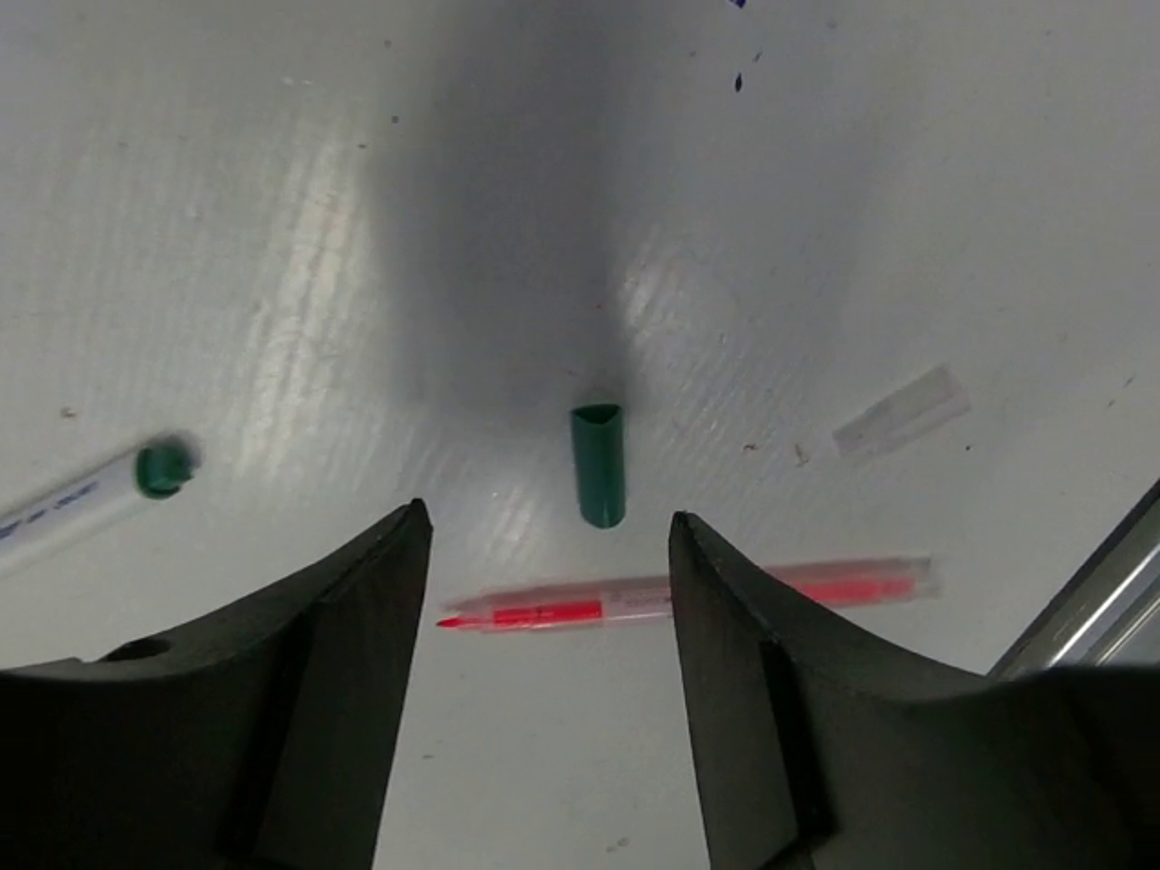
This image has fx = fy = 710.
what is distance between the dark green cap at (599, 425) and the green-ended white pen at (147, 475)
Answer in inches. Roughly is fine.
4 in

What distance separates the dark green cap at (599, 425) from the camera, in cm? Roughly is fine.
17 cm

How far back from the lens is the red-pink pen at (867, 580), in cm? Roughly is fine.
21 cm

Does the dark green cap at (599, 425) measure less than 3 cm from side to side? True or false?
true

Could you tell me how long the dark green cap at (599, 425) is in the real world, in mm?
33 mm

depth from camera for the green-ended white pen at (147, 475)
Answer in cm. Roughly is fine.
16 cm

